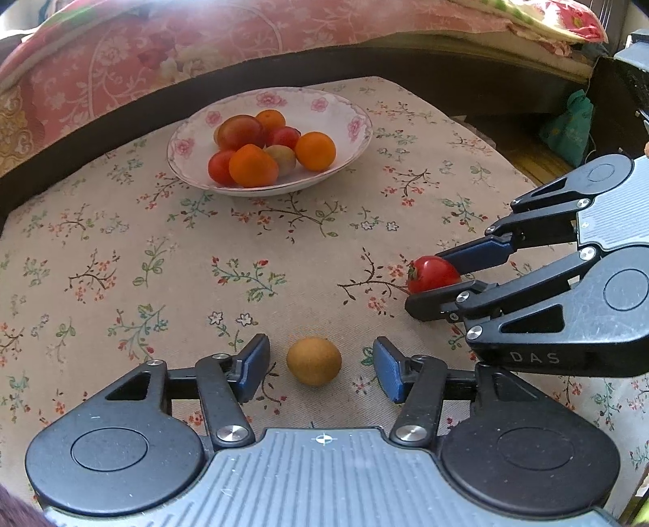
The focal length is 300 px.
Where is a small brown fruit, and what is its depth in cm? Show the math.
Location: (313, 361)
Edge pixels: (295, 341), (333, 379)
Size in the image = sqrt((333 - 295)**2 + (379 - 341)**2) = 54 px
Actual size ~ 2.7 cm
Depth = focal length * actual size / size in the image = 300 * 2.7 / 54 = 15.0 cm
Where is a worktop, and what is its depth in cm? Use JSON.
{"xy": [122, 260], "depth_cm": 19.9}
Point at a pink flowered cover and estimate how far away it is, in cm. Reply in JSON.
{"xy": [203, 45], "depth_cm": 26.4}
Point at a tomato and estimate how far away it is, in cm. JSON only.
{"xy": [432, 274], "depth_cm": 16.6}
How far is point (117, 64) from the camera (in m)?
0.23
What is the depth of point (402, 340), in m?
0.17
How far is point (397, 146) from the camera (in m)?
0.28
